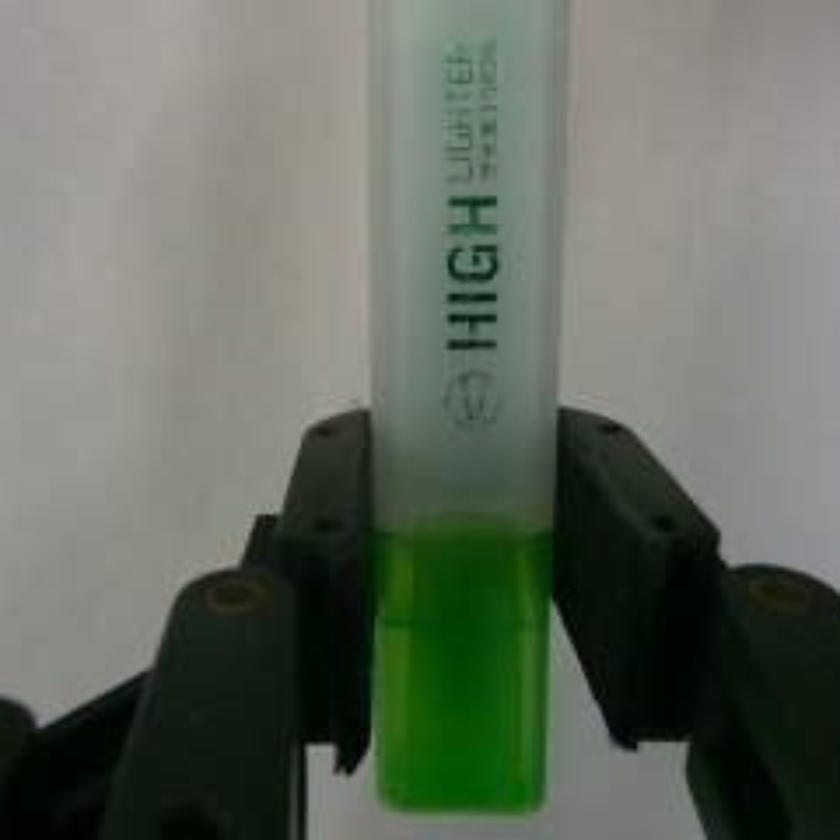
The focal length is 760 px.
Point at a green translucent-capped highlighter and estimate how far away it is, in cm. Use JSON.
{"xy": [467, 54], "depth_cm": 7.5}
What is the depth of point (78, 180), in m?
0.149
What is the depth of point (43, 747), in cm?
6.0
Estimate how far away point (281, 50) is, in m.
0.154
